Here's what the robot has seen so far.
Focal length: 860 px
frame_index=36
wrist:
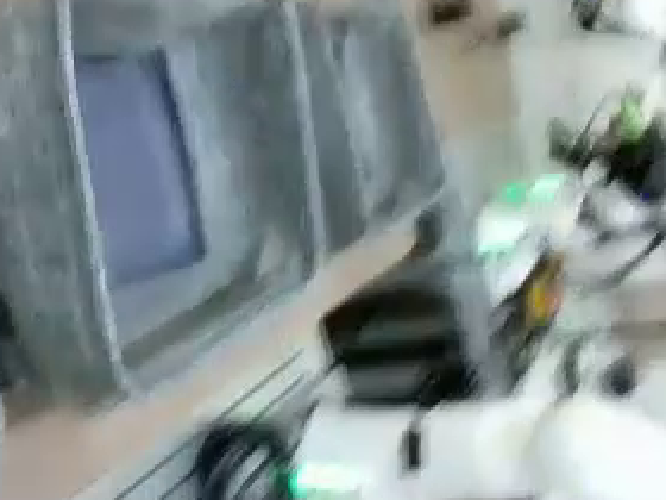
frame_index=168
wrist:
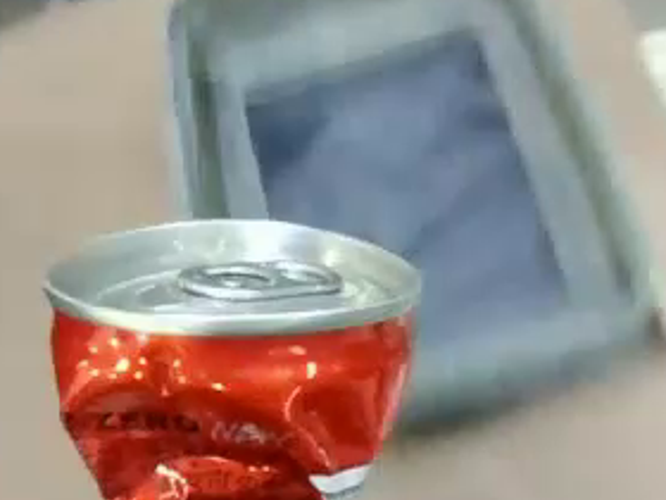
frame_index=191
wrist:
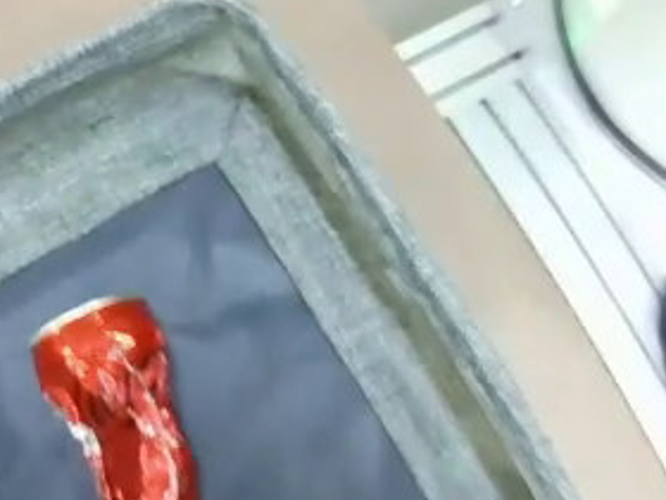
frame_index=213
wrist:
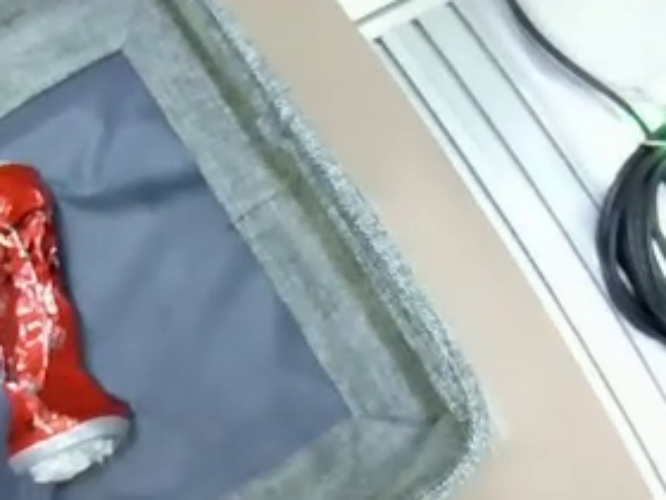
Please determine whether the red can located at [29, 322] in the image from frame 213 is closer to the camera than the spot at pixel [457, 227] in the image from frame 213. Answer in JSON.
{"estimate": true}
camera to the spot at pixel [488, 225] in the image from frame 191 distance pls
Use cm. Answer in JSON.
{"estimate_cm": 40}
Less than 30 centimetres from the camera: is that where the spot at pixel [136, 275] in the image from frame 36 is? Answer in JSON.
{"estimate": false}
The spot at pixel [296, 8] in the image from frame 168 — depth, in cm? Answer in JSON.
{"estimate_cm": 57}
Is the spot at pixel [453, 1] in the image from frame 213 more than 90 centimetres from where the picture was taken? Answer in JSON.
{"estimate": false}
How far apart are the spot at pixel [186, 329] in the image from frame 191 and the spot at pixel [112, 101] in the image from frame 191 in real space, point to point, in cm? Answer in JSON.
{"estimate_cm": 10}
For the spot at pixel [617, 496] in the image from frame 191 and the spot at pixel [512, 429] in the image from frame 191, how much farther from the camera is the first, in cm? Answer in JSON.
{"estimate_cm": 8}
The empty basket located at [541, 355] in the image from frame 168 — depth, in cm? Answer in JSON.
{"estimate_cm": 41}
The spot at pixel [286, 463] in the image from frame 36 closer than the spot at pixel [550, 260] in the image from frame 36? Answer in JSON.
{"estimate": true}
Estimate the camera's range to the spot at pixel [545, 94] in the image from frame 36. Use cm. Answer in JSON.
{"estimate_cm": 344}
